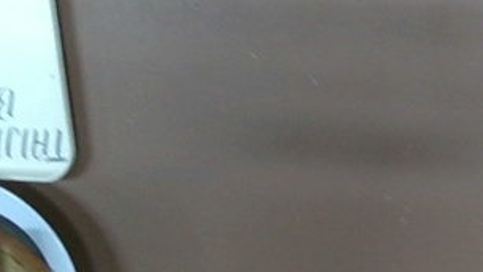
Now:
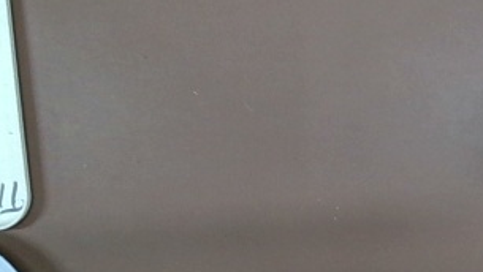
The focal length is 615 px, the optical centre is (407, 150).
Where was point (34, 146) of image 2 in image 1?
[77, 93]
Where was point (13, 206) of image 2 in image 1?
[58, 155]
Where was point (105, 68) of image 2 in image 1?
[152, 13]
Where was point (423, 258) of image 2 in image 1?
out of view
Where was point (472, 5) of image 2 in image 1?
out of view
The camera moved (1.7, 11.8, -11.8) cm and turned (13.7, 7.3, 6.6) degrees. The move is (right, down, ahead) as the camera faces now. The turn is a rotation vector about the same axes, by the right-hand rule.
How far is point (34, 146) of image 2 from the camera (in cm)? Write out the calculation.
In image 1: (77, 93)
Lens distortion: too large to triangulate
Estimated depth ≈ 62.1 cm
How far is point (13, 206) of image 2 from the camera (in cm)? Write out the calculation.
In image 1: (58, 155)
Lens distortion: too large to triangulate
Estimated depth ≈ 61.9 cm
